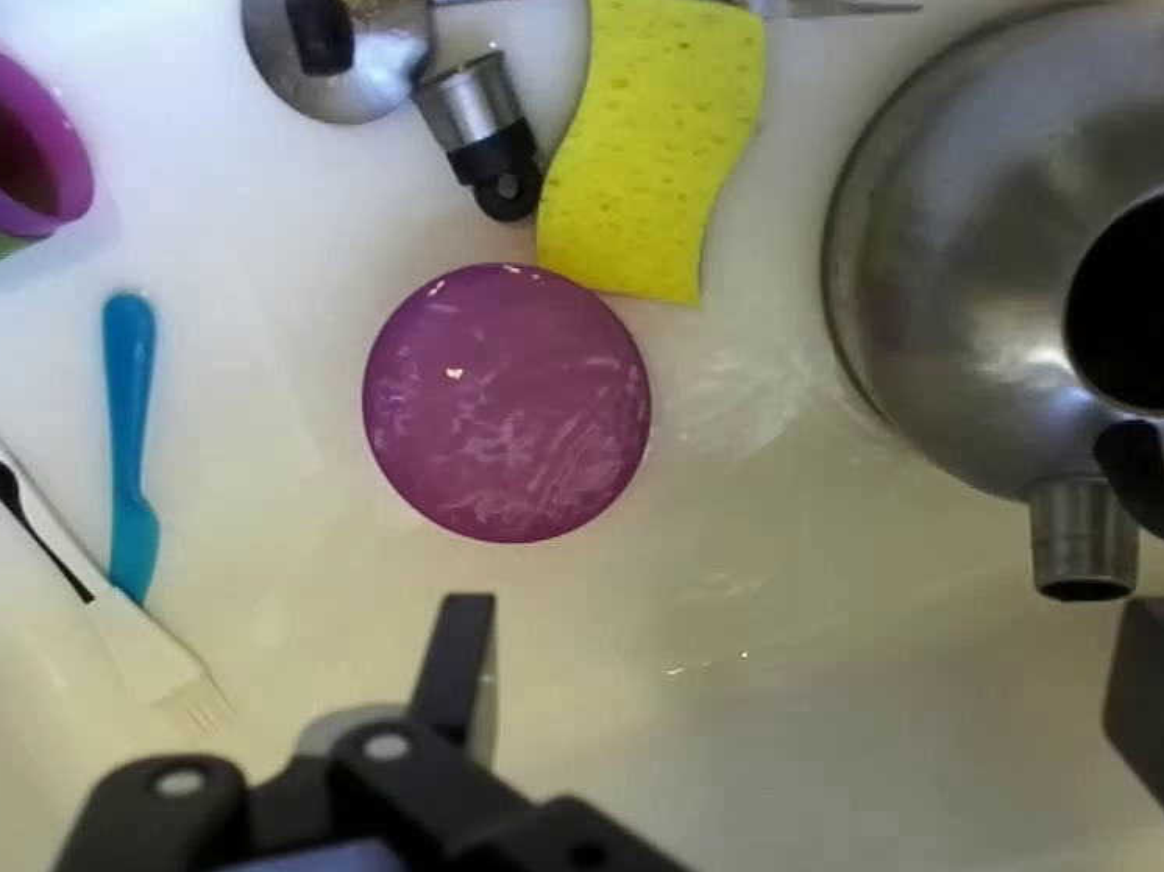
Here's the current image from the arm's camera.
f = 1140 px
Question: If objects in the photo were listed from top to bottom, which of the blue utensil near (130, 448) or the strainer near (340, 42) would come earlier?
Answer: the strainer

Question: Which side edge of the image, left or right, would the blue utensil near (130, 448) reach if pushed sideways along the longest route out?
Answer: right

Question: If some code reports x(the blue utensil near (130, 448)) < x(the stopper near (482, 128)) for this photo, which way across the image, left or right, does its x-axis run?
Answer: right

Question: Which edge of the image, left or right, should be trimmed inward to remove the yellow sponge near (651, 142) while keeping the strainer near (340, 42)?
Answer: right

